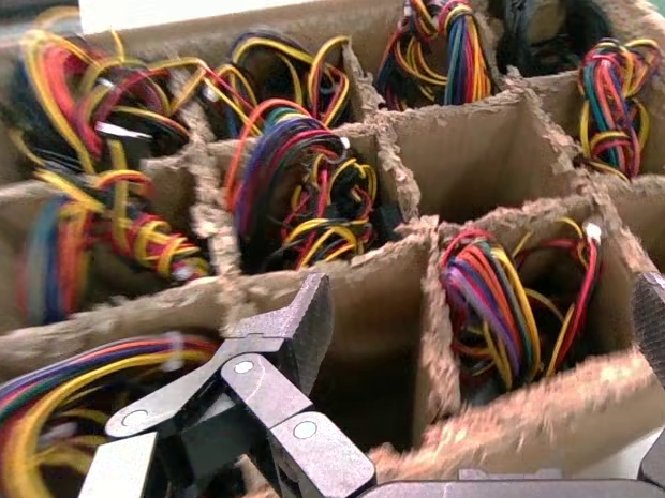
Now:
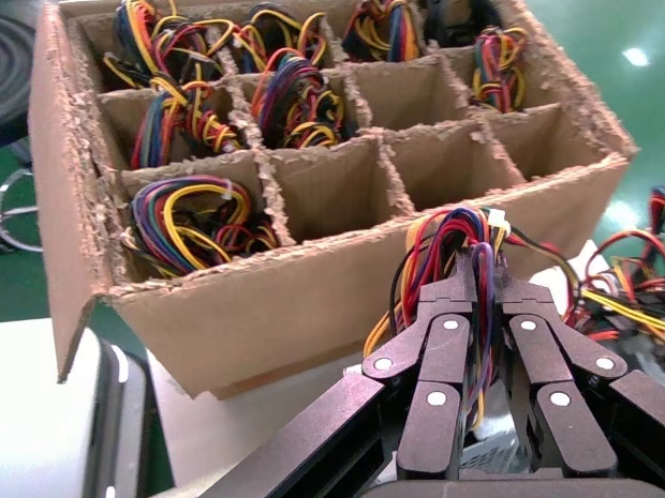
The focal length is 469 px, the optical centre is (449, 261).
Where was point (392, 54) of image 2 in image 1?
[450, 91]
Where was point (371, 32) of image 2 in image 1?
[419, 61]
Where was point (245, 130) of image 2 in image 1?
[211, 239]
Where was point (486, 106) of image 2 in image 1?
[602, 168]
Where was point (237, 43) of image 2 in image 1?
[212, 95]
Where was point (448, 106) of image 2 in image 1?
[541, 169]
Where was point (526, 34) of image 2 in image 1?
[657, 48]
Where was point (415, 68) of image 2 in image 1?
[487, 111]
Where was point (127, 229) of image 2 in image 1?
out of view
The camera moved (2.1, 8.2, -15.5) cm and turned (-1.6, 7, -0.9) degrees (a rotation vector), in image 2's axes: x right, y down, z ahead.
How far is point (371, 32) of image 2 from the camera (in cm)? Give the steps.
In image 1: (419, 61)
Lens distortion: small
Without the rotation = (419, 61) rotated by (1.6, -7, 0.9) degrees = (363, 41)
Shift in y = 41 - 32 = 9 px, too small to triangulate
Estimated depth ≈ 45.0 cm
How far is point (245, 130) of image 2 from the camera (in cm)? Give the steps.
In image 1: (211, 239)
Lens distortion: small
Without the rotation = (211, 239) rotated by (1.6, -7, 0.9) degrees = (134, 219)
Shift in x = 134 - 245 = -111 px
Pixels from centre = 134 - 449 = -315 px
Depth = (focal length * move right - pixels from centre * move ahead) / shift = (469 * 2.1 - (-315) * (-15.5)) / (-111) = (984.9 - 4882.5) / (-111) = -3897.6 / (-111) = 35.1 cm
